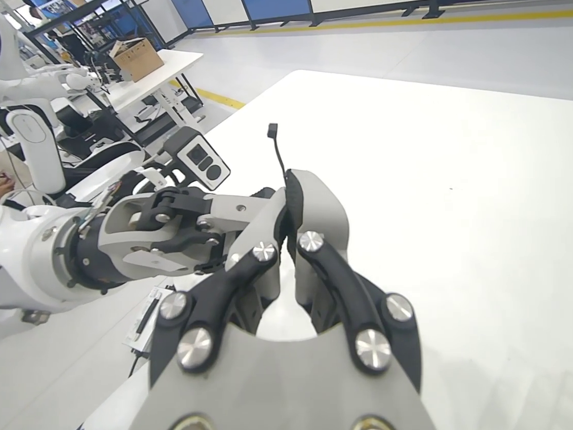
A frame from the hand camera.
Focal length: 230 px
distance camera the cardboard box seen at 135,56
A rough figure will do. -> roughly 53 in
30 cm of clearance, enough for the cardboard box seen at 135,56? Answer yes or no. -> yes
